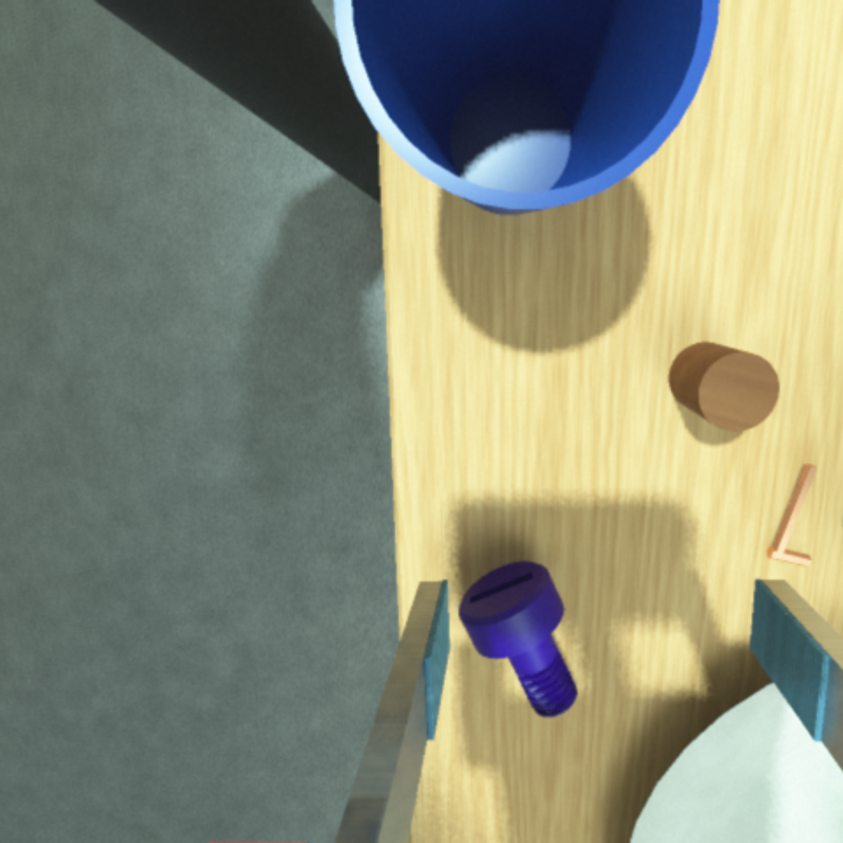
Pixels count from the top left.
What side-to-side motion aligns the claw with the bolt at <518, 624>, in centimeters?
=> 1.7 cm left
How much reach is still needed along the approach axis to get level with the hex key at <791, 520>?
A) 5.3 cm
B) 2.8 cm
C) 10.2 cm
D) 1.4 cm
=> C) 10.2 cm
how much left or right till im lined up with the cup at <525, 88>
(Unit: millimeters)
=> 15 mm left
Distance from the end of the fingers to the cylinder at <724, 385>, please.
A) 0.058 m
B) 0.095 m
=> B) 0.095 m
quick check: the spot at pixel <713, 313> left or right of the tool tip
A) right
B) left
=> A) right
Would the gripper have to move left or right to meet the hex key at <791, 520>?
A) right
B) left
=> A) right
